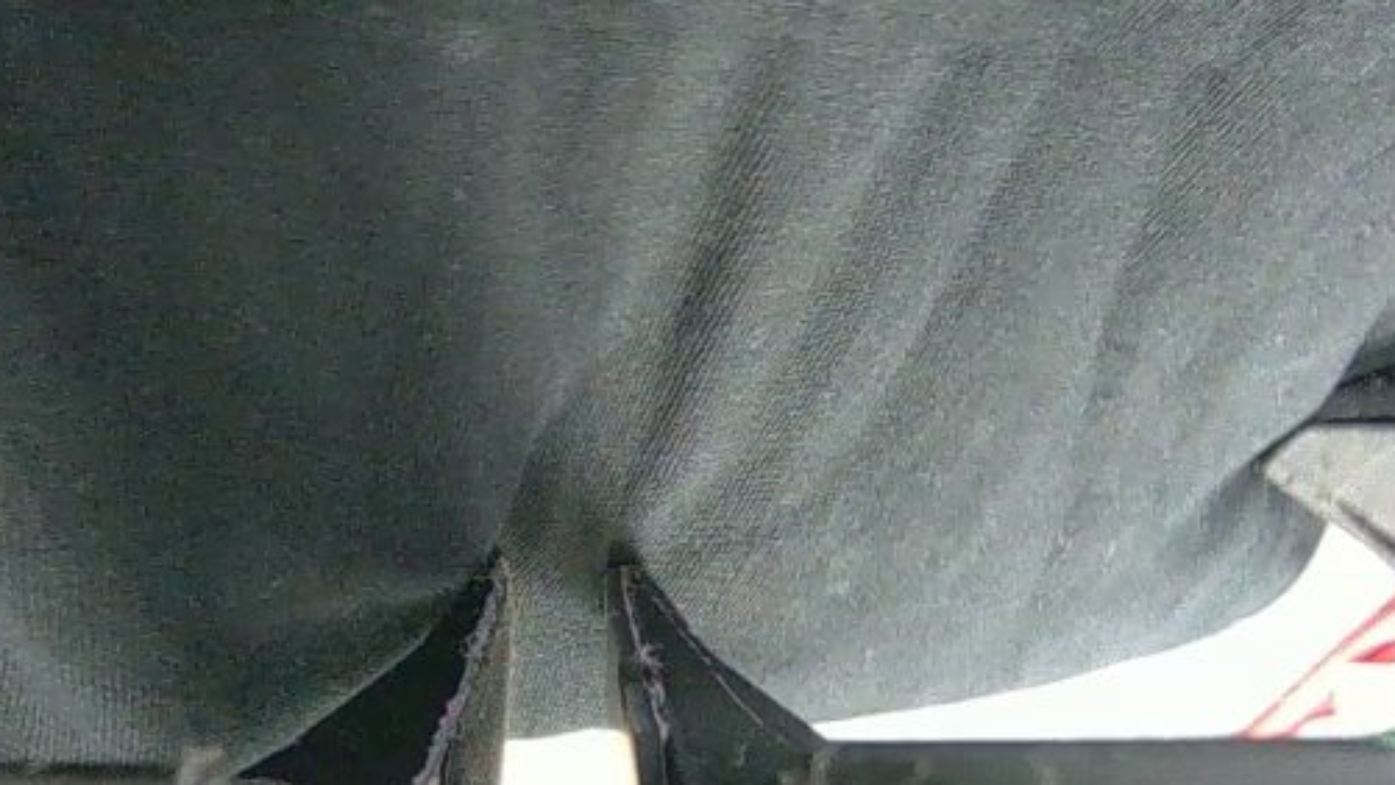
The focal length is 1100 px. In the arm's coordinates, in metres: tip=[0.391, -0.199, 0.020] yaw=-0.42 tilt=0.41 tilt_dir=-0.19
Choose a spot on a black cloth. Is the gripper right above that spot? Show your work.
Black cloth: at (853, 218)
Spot straight below the gripper: (562, 579)
Offset right in the image ≈ 0.037 m
Offset up in the image ≈ 0.047 m
Image right, in the arm's axes = (cos(yaw), sin(yaw)) = (cos(-0.42), sin(-0.42)) = (0.913, -0.408)
Image up, in the arm's axes = (-sin(yaw), cos(yaw)) = (0.408, 0.913)
Move = offset right × image right + offset up × image up = 0.037 × (0.913, -0.408) + 0.047 × (0.408, 0.913) = (0.053, 0.028) m
Goal = tip + move = (0.391, -0.199) + (0.053, 0.028) = (0.444, -0.171) m
Distance to move = √(0.053² + 0.028²) = 0.060 m
Lined up (within 0.02 m)? 0.060 ≥ 0.02, so no
